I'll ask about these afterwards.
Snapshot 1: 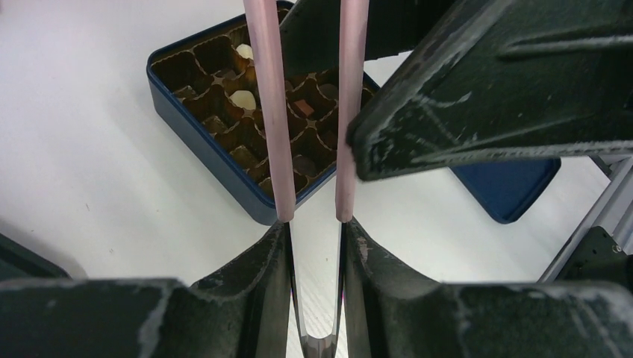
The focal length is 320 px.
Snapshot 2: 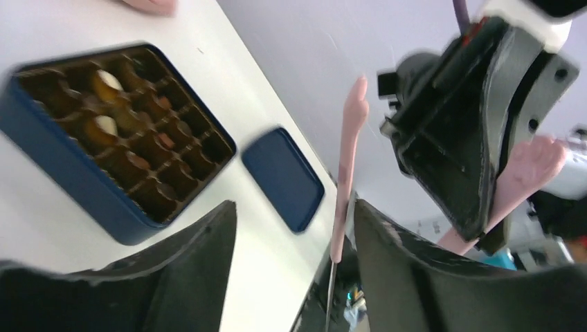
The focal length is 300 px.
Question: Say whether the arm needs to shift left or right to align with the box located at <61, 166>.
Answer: left

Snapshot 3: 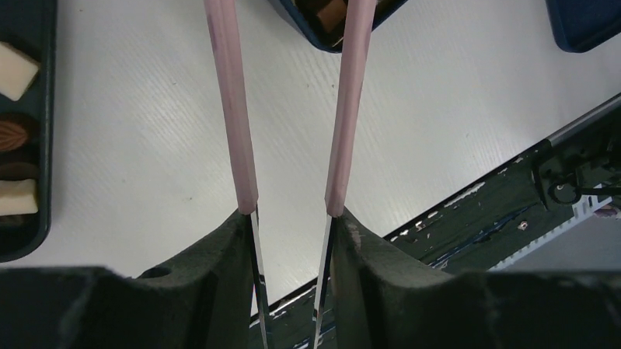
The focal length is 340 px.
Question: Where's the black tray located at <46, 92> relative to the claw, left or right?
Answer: left

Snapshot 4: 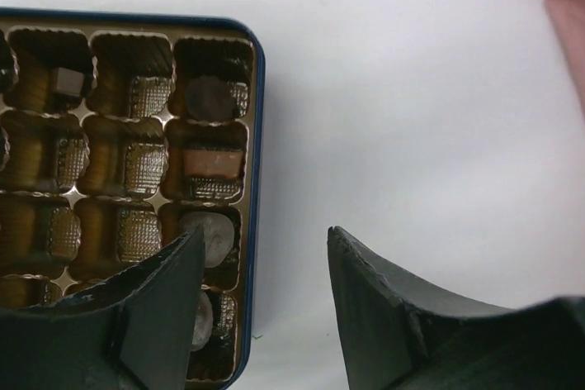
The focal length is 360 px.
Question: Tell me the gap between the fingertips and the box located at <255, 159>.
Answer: around 4.1 cm

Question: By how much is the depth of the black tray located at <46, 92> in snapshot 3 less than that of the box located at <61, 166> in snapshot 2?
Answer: 5.5 cm

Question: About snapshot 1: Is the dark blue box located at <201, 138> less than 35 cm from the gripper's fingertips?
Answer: yes

